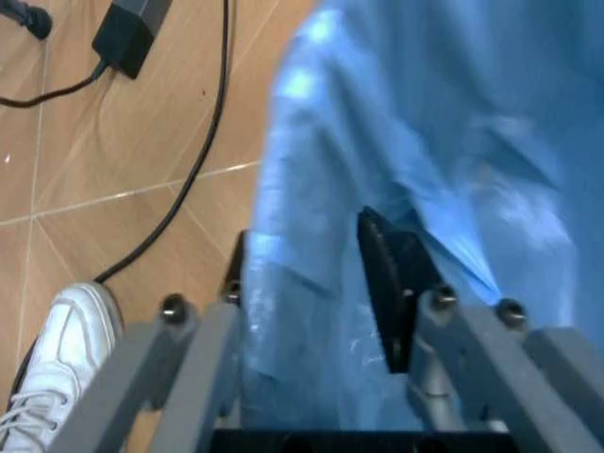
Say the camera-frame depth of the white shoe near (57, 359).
Around 30.0 cm
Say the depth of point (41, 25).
Around 44.1 cm
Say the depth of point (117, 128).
Around 39.3 cm
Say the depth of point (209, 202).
Around 34.9 cm
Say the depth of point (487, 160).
Around 21.4 cm
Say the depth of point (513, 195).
Around 21.2 cm
